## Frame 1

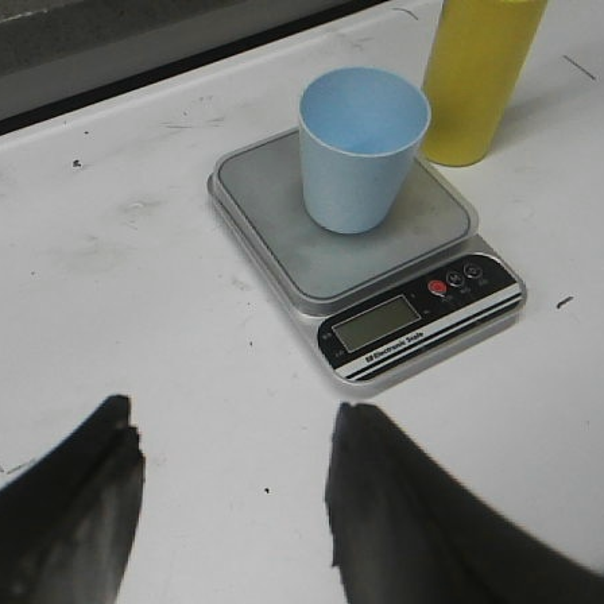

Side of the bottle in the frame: right.
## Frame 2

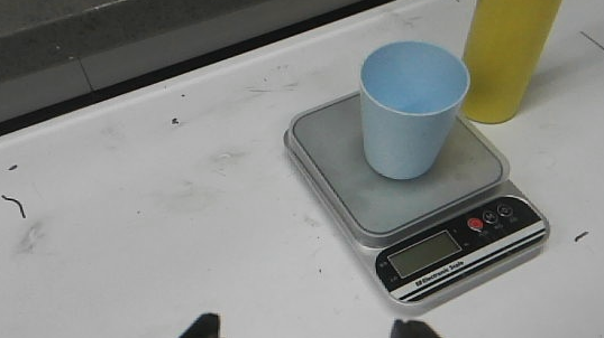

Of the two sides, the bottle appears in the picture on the right.
